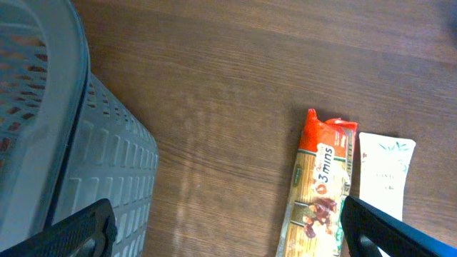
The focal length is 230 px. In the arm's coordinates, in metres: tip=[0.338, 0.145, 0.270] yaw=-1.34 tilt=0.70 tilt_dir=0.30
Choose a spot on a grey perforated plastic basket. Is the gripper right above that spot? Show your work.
Grey perforated plastic basket: pixel (80, 153)
Going straight down, the gripper lands at: (238, 192)
Gap right in the image: about -0.098 m
Gap up in the image: about 0.029 m
Image right, in the arm's axes = (cos(yaw), sin(yaw)) = (cos(-1.34), sin(-1.34)) = (0.229, -0.973)
Image up, in the arm's axes = (-sin(yaw), cos(yaw)) = (0.973, 0.229)
Move = gap right * image right + gap up * image up = -0.098 * (0.229, -0.973) + 0.029 * (0.973, 0.229) = (0.006, 0.102) m
New position = tip + move = (0.338, 0.145) + (0.006, 0.102) = (0.344, 0.247) m
Distance to move = sqrt(0.006^2 + 0.102^2) = 0.102 m
Lined up (within 0.02 m)? 0.102 >= 0.02, so no
